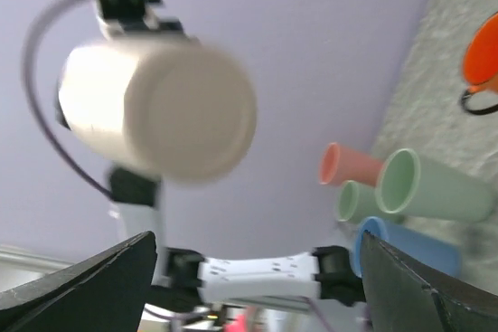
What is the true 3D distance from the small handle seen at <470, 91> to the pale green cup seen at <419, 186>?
roughly 14.6 cm
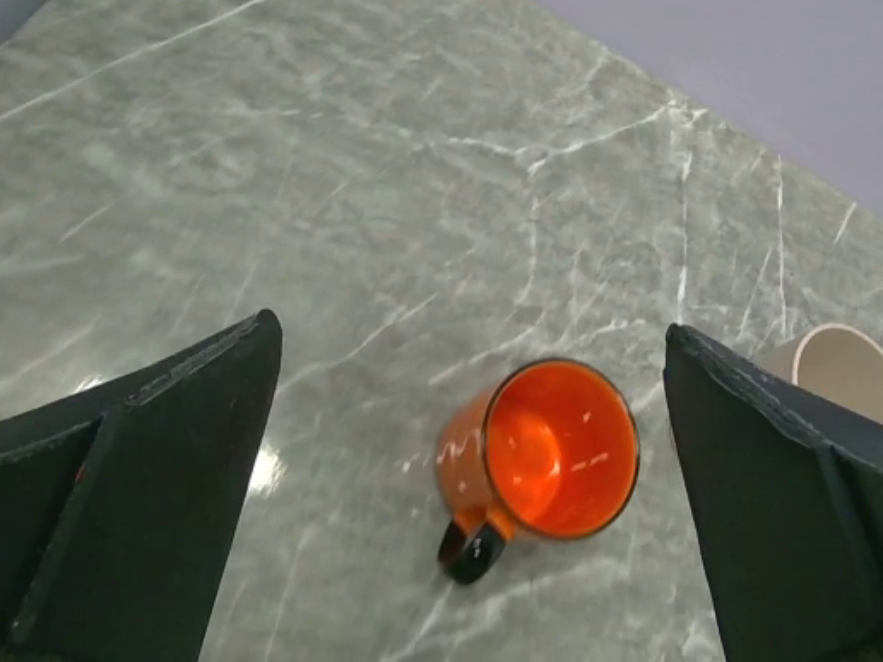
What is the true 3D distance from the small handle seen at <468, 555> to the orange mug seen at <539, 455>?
roughly 9.8 cm
